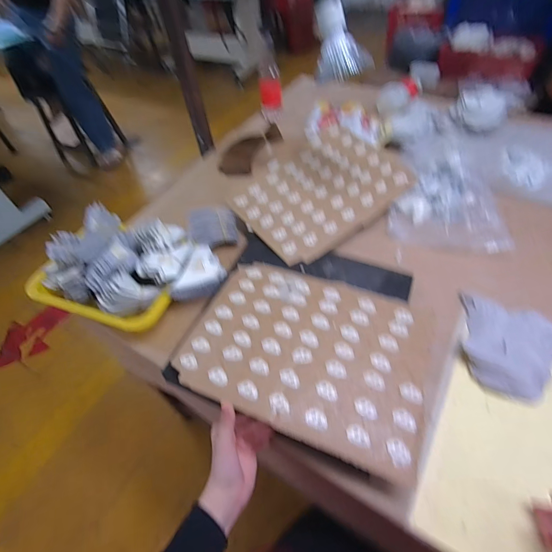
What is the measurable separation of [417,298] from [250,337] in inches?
10.64

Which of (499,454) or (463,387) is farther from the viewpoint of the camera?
(463,387)

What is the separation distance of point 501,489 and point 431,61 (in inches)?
103.88

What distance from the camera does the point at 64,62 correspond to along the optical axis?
5.435 ft

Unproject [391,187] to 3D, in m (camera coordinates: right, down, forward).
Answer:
(0.226, -0.173, 0.649)

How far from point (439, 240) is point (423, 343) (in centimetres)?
21.7

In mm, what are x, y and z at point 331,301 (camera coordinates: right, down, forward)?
(85, 40, 511)

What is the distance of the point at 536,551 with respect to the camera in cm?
33.7

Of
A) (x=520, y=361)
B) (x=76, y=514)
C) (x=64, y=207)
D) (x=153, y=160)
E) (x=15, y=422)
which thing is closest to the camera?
(x=520, y=361)

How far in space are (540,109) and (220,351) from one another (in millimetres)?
1063

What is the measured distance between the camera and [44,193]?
1.785 metres

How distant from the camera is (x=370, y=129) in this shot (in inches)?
30.36

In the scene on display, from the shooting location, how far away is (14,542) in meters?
0.945

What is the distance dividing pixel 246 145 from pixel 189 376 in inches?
23.11

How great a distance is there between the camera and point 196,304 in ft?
1.769

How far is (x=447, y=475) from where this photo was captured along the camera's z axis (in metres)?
0.384

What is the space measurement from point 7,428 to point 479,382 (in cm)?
140.7

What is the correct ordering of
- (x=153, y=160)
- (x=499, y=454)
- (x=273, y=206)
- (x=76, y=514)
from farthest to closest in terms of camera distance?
(x=153, y=160), (x=76, y=514), (x=273, y=206), (x=499, y=454)

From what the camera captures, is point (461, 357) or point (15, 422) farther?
point (15, 422)

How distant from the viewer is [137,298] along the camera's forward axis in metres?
0.526

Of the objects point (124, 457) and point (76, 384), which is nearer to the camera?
point (124, 457)

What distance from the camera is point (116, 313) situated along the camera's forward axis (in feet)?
1.661

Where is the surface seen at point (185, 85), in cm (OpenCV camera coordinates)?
(-19.8, -41.7, 72.2)
